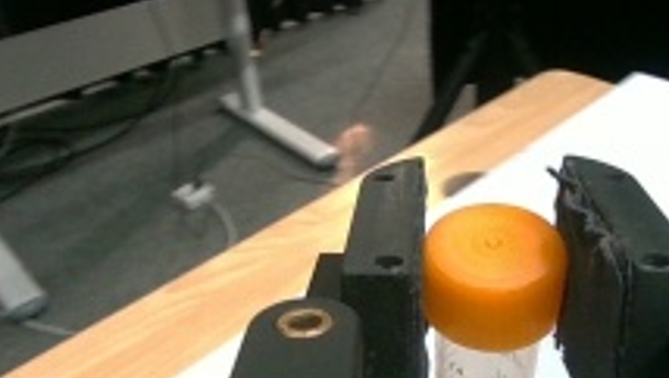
Q: What depth would a depth sensor at the camera report for the point at <576, 70>? Roughly is fine.
A: 1.4 meters.
Q: Determine the distance from the point at <576, 70> to the point at <39, 198>. Roughly is fine.
A: 1.3 meters.
Q: Need depth of the point at <160, 70> from the camera. Roughly is fine.
A: 2.3 meters.
Q: Depth-wise, the point at <448, 54> or the point at <567, 120>: which comes first?
A: The point at <567, 120>.
Q: How far are the point at <160, 70> and the point at <567, 120> from each other? Roughly is fine.
A: 1.9 meters.
Q: What is the distance between the camera and the point at <479, 67>? Roughly is fine.
A: 1.6 meters.
Q: What's the range from the camera to the point at <164, 167>? Roughly is fine.
A: 1.8 meters.
